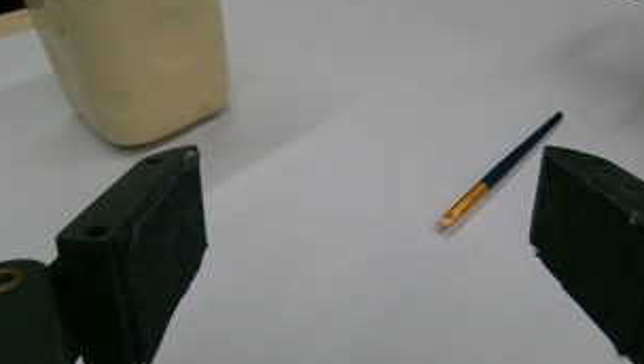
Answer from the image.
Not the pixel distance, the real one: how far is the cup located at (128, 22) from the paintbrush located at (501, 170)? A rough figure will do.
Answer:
Around 21 cm.
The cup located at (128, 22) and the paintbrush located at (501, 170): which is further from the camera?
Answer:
The paintbrush.
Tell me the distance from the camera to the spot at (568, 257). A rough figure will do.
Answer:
Around 9 cm.
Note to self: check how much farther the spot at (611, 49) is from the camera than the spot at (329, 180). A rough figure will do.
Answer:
Around 14 cm.
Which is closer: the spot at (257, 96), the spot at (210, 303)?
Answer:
The spot at (210, 303).
